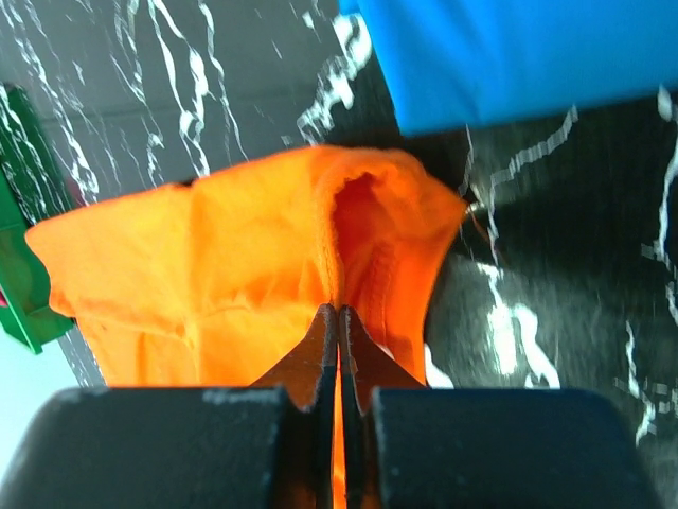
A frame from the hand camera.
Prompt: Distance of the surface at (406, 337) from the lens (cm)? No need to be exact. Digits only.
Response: 18

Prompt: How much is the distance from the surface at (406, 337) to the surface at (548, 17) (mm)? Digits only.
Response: 122

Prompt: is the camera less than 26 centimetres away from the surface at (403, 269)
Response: yes

